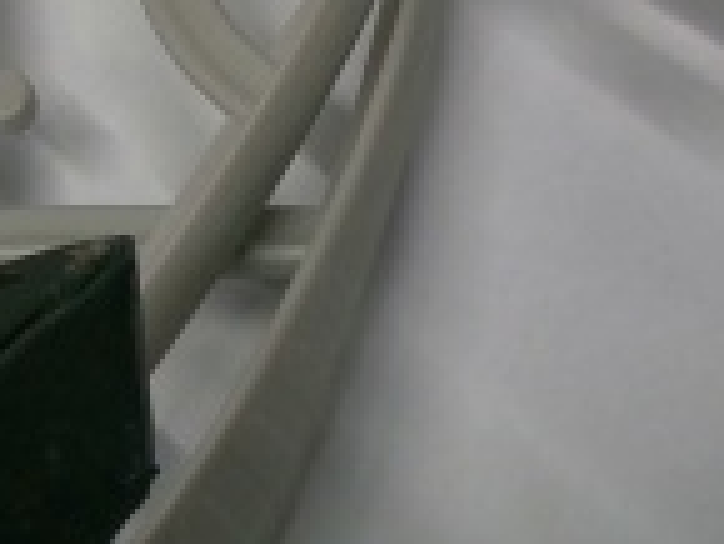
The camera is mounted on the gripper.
Please determine how far apart the surface at <501, 516> and the surface at <142, 242> are. Spell it out.
Fifty-seven millimetres.

Along the viewing direction, how far away is the surface at <302, 107>? Spell it out.
One hundred forty-eight millimetres.

What's the camera's distance to the surface at <362, 396>? Spell it out.
One hundred forty-eight millimetres.

